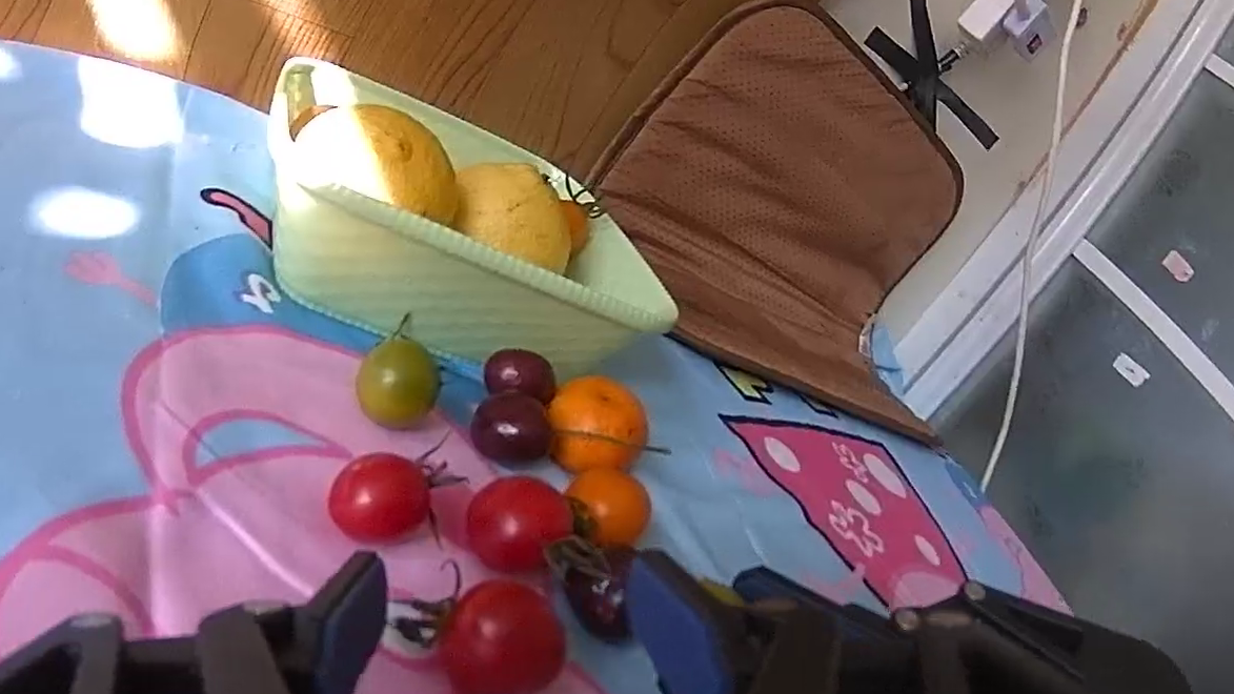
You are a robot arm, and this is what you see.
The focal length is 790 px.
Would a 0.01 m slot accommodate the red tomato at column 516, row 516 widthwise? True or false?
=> False.
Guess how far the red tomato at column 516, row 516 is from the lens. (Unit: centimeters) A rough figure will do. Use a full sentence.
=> From the viewpoint of this photo, the red tomato at column 516, row 516 is 21 cm away.
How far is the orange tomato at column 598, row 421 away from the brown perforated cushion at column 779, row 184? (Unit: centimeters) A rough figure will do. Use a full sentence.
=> The estimated distance from the brown perforated cushion at column 779, row 184 to the orange tomato at column 598, row 421 is 39 cm.
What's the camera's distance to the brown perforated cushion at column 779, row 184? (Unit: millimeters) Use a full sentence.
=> The range from the camera to the brown perforated cushion at column 779, row 184 is 579 mm.
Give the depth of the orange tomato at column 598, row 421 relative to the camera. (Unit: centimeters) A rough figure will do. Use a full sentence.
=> In camera coordinates, the orange tomato at column 598, row 421 has a depth of 28 cm.
